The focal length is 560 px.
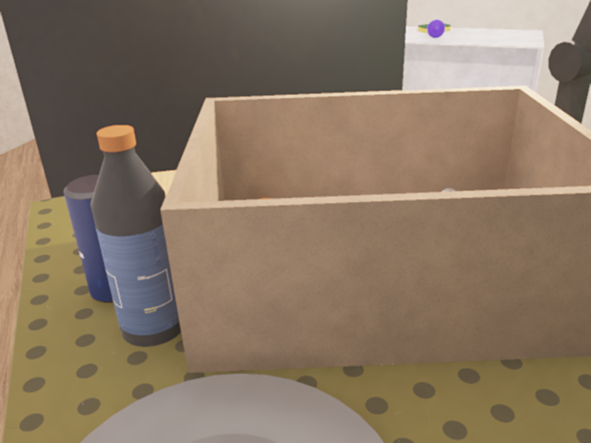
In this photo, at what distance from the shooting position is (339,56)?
1.29m

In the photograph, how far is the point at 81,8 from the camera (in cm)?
106.5

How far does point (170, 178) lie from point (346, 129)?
13.14 inches

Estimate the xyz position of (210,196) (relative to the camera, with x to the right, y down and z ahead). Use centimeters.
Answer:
(-9.5, -2.8, 61.9)

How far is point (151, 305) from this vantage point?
1.728 ft

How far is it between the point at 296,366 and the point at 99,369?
186 millimetres

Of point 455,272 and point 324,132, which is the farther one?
point 324,132

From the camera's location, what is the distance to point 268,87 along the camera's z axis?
49.82 inches

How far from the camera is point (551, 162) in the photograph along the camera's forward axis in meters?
0.61

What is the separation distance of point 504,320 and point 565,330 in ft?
0.19

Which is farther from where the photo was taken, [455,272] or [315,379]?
[315,379]

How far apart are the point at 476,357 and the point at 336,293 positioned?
15.1 cm

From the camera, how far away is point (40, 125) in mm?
1132

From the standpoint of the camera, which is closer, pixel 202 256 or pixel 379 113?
pixel 202 256

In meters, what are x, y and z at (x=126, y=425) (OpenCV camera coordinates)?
(-0.136, 0.164, 0.447)

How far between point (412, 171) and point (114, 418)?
1.552ft

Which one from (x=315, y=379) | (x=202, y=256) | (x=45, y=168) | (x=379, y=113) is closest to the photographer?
(x=202, y=256)

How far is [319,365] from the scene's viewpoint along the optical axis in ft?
1.68

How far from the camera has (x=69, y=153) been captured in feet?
3.87

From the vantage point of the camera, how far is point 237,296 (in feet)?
1.55

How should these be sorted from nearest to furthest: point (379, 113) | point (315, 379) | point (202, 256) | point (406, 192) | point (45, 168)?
point (202, 256) < point (315, 379) < point (379, 113) < point (406, 192) < point (45, 168)

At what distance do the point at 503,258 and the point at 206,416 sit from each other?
0.912 ft

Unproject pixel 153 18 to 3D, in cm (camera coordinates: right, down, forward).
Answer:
(-28.5, -40.8, 111.8)
